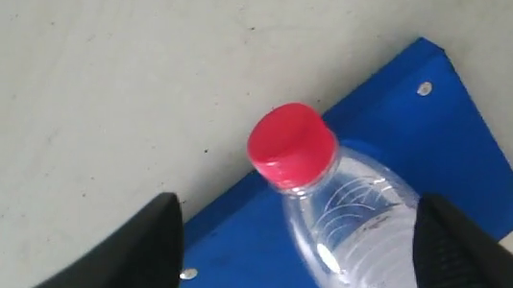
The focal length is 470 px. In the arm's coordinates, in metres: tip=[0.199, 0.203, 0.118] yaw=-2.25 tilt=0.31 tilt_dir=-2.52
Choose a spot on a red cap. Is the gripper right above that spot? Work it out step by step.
Red cap: at (290, 142)
Spot straight below the gripper: (226, 60)
Offset right in the image ≈ 0.013 m
Offset up in the image ≈ -0.009 m
Image right, in the arm's axes = (cos(yaw), sin(yaw)) = (cos(-2.25), sin(-2.25)) = (-0.628, -0.778)
Image up, in the arm's axes = (-sin(yaw), cos(yaw)) = (0.778, -0.628)
Move = offset right × image right + offset up × image up = 0.013 × (-0.628, -0.778) + (-0.009) × (0.778, -0.628) = (-0.015, -0.004) m
Target = tip + move = (0.199, 0.203) + (-0.015, -0.004) = (0.184, 0.199) m
Length of the move = √((-0.015)² + (-0.004)²) = 0.016 m
Lined up (within 0.02 m)? 0.016 < 0.02, so yes
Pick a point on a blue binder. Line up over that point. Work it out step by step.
Blue binder: at (432, 151)
Spot straight below the gripper: (226, 60)
Offset right in the image ≈ 0.106 m
Offset up in the image ≈ -0.052 m
Image right, in the arm's axes = (cos(yaw), sin(yaw)) = (cos(-2.25), sin(-2.25)) = (-0.628, -0.778)
Image up, in the arm's axes = (-sin(yaw), cos(yaw)) = (0.778, -0.628)
Move = offset right × image right + offset up × image up = 0.106 × (-0.628, -0.778) + (-0.052) × (0.778, -0.628) = (-0.107, -0.050) m
Target = tip + move = (0.199, 0.203) + (-0.107, -0.050) = (0.092, 0.153) m
Length of the move = √((-0.107)² + (-0.050)²) = 0.118 m
Lined up before the move (within 0.02 m)? 0.118 ≥ 0.02, so no
